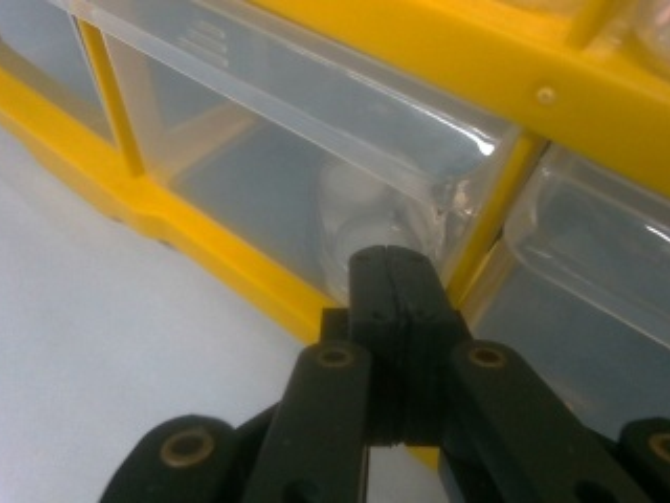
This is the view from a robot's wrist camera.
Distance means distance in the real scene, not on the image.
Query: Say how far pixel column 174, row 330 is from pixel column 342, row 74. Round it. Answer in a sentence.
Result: I get 11 cm.
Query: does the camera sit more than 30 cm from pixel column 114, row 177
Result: no
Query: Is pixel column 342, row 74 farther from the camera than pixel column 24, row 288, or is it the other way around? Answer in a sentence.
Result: Pixel column 24, row 288 sits farther back.
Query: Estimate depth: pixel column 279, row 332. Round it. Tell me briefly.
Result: Close to 16 cm.
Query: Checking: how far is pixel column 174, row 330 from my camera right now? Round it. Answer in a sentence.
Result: Pixel column 174, row 330 sits about 16 cm away.
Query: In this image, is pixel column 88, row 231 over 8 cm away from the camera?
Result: yes
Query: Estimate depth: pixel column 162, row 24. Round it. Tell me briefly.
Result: 10 cm.
